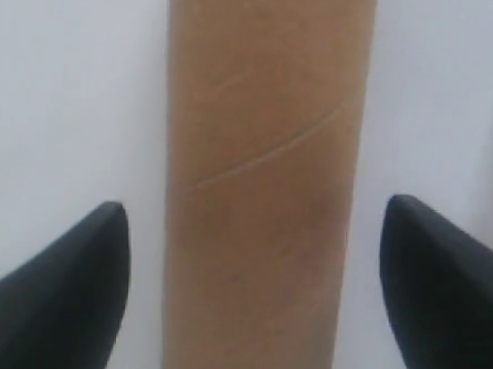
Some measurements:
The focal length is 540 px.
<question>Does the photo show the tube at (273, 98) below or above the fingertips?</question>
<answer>above</answer>
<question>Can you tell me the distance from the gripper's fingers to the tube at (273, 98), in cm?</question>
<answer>3.7 cm</answer>
